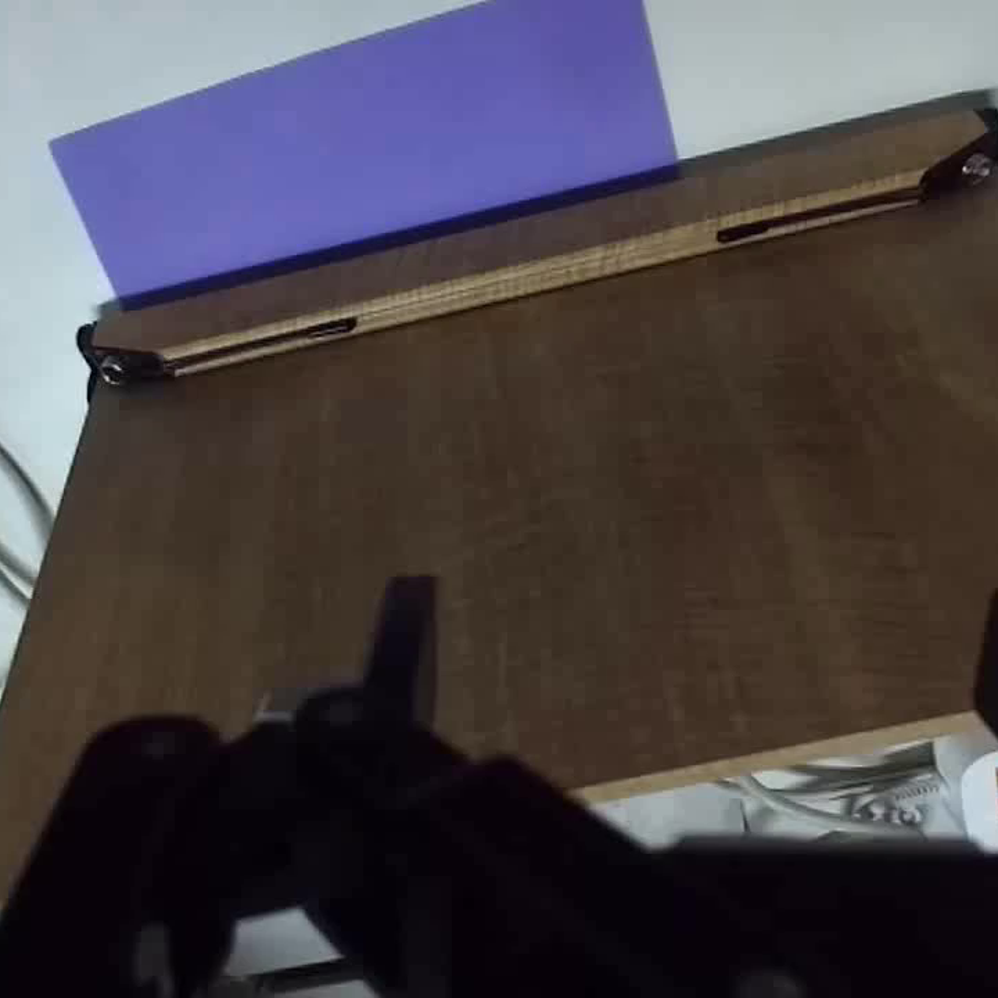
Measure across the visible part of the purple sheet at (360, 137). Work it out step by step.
Physical span ≈ 26.1 cm
Edges: (78, 209), (654, 63)
Apparent span = √((654 − 78)² + (209 − 63)²) = 594 px
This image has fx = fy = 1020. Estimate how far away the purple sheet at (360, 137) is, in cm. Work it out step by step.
Distance from the camera = focal length × physical span / apparent span = 1020 × 26.1 / 594 = 44.8 cm
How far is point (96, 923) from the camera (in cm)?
8.2
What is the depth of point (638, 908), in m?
0.078
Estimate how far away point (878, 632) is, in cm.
28.7
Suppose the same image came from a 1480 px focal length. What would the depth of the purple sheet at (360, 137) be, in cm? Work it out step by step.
Distance from the camera = focal length × physical span / apparent span = 1480 × 26.1 / 594 = 65.0 cm
